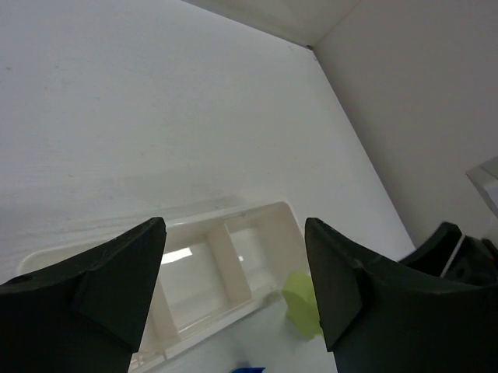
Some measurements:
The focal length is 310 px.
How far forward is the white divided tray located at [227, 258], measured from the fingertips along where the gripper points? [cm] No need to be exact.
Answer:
Approximately 7 cm.
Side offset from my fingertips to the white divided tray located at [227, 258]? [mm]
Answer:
I'd say 18 mm left.
